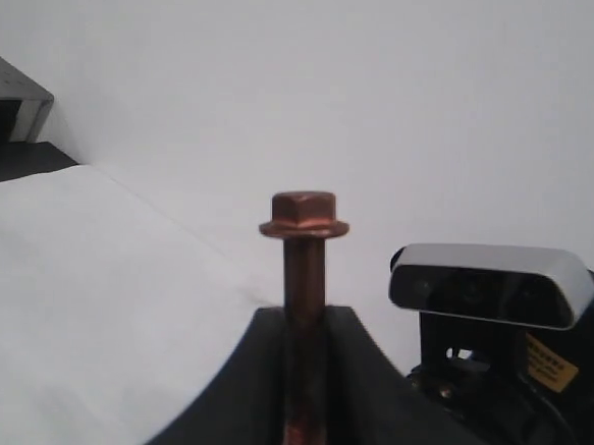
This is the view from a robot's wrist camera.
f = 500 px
The copper bolt at (303, 245) and the spot at (553, 376) differ in depth, and the closer of them is the copper bolt at (303, 245).
The estimated depth of the spot at (217, 276) from the camera is 64.5 cm.
The distance between the lens and the spot at (15, 32) is 68.3 cm.
For the spot at (57, 215) versus the spot at (514, 53), the deeper object is the spot at (57, 215).
Seen from the camera, the spot at (410, 185) lies at a depth of 55.0 cm.
The distance between the lens and the spot at (270, 59) is 57.1 cm.
